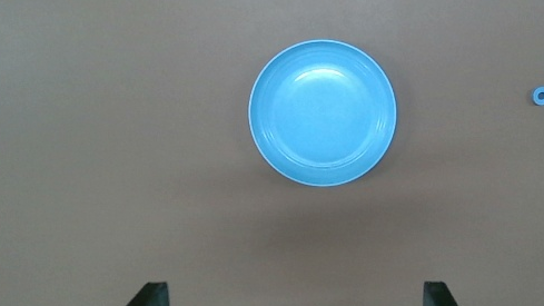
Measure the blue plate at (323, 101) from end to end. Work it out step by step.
Actual span ≈ 19.5 cm
Endpoints: (249, 112), (395, 112)
Apparent span = 395 − 249 = 146 px
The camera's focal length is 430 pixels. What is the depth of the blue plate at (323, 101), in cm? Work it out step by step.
Depth = focal length × actual span ÷ apparent span = 430 × 19.5 ÷ 146 = 57.4 cm
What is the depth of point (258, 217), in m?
0.620
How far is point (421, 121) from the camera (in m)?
0.599
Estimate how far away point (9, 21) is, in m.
0.587
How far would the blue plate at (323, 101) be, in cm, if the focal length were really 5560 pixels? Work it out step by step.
Depth = focal length × actual span ÷ apparent span = 5560 × 19.5 ÷ 146 = 742.6 cm
